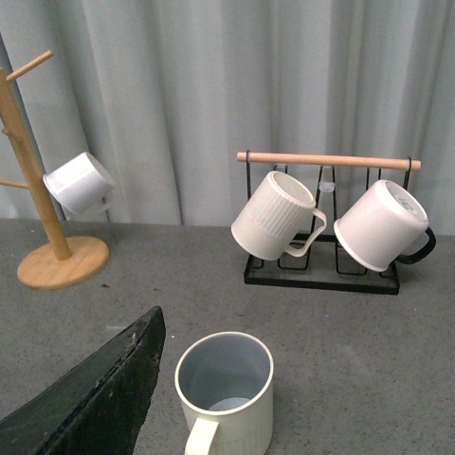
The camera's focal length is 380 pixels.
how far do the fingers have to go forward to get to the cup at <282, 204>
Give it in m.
approximately 0.347 metres
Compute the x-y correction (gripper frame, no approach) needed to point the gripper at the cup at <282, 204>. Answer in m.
left: 0.008 metres, down: 0.135 metres
